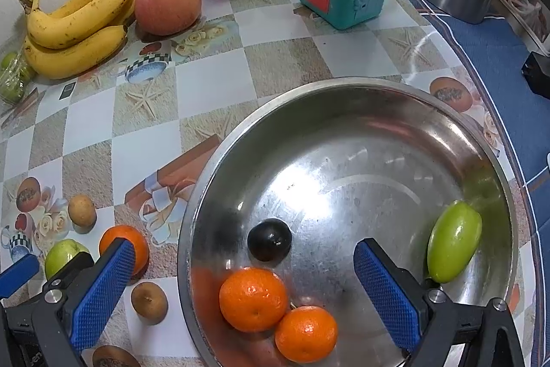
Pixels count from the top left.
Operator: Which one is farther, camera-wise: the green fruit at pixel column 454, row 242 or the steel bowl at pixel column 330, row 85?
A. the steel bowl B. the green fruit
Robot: A
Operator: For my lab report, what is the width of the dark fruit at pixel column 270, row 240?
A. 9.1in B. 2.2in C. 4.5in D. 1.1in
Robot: D
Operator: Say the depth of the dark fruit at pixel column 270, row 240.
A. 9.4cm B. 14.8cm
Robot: B
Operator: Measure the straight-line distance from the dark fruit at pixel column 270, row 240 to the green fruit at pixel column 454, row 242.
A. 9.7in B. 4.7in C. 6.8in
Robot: B
